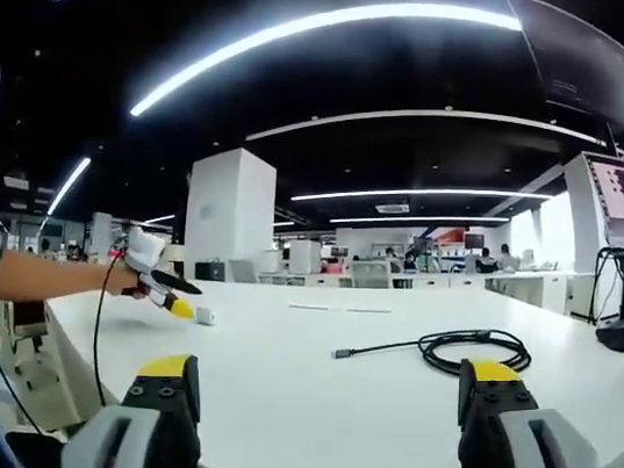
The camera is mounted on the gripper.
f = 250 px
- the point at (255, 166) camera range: 380 centimetres
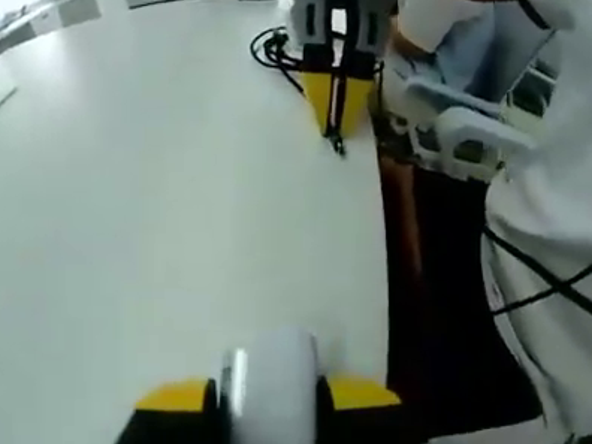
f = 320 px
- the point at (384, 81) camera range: 81 centimetres
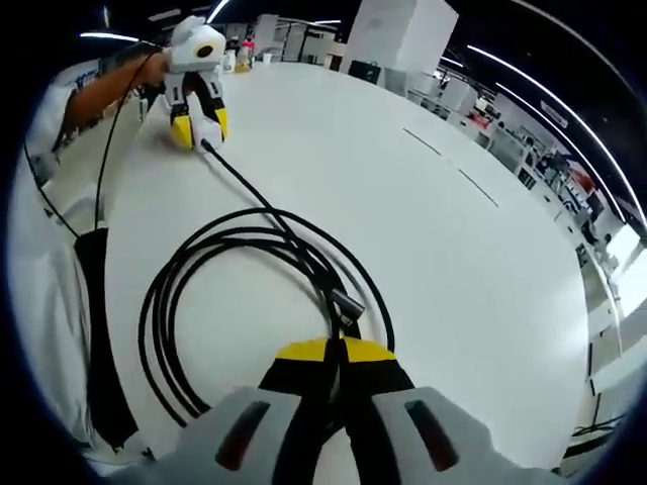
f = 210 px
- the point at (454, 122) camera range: 182 centimetres
